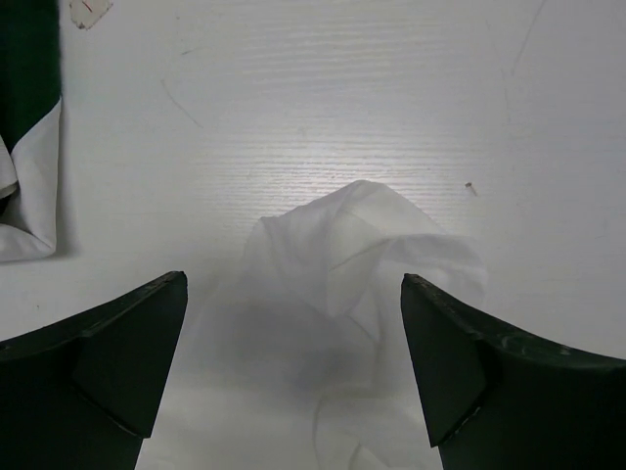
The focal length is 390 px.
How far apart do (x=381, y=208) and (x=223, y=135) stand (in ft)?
0.36

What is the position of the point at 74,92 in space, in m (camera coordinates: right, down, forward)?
(-0.148, -0.094, 0.244)

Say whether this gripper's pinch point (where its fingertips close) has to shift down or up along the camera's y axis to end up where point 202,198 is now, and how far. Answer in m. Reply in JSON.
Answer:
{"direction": "up", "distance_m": 0.042}

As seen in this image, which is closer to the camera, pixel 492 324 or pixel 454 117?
pixel 492 324

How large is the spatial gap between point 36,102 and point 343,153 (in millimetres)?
187

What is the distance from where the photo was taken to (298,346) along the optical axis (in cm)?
24.2

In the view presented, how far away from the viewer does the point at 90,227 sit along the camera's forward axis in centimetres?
24.6

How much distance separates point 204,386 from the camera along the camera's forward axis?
24.5 centimetres

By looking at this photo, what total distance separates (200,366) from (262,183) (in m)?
0.12

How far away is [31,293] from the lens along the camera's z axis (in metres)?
0.25

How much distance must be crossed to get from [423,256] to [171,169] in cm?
16.7

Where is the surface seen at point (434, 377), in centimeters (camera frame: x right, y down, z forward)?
(3.7, 4.0, 11.0)

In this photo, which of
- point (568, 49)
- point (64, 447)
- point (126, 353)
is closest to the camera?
point (64, 447)

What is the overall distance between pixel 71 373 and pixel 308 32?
22.7 centimetres

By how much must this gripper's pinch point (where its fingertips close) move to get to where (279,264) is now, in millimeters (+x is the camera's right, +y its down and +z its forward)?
(-11, 0, 91)

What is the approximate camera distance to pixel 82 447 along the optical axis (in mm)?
83

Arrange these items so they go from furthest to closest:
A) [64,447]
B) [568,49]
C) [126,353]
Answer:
[568,49] > [126,353] > [64,447]

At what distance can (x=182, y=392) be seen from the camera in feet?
0.81

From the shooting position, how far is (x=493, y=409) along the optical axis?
75mm

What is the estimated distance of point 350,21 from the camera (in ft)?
0.77

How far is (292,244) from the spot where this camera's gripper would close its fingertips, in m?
0.09

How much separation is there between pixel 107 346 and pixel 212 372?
16.5cm

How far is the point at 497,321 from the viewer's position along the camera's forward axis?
0.312 feet

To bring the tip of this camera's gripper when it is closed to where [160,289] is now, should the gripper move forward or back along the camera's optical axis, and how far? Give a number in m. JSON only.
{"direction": "back", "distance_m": 0.026}

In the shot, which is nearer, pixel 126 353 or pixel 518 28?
pixel 126 353

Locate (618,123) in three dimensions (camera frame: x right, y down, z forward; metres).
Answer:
(0.190, -0.070, 0.230)

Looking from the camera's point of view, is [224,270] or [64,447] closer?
[64,447]
